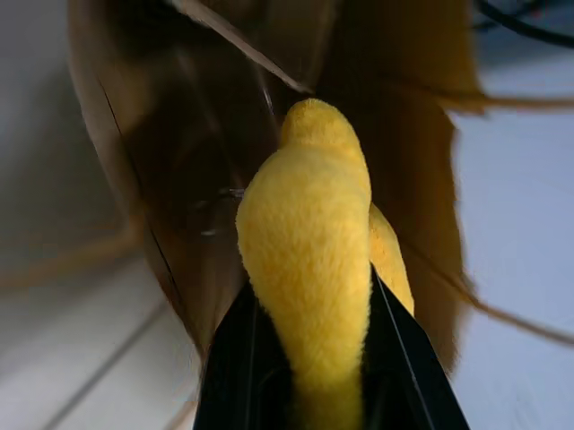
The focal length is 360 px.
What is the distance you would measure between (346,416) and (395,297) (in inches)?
0.90

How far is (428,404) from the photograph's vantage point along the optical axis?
0.054 meters

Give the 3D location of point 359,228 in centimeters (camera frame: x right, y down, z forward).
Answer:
(1.3, 0.2, 6.0)

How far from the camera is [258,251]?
6.0 cm

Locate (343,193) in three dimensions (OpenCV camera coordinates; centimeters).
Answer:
(1.1, -0.3, 6.1)

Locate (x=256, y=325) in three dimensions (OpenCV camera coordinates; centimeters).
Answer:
(-0.4, 1.9, 6.1)

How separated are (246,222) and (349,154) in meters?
0.030

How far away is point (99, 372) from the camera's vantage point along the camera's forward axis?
15.8 centimetres

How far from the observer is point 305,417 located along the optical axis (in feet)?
0.196

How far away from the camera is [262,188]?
61mm

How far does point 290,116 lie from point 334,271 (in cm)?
4.7

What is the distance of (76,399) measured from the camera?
0.496ft

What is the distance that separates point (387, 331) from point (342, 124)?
4.9 cm

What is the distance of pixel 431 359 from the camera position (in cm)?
6.1

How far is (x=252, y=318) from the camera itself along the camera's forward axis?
0.206 feet

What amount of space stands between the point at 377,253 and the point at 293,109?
50 millimetres

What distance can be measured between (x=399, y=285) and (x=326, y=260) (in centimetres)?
6.3

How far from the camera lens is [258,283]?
62 millimetres
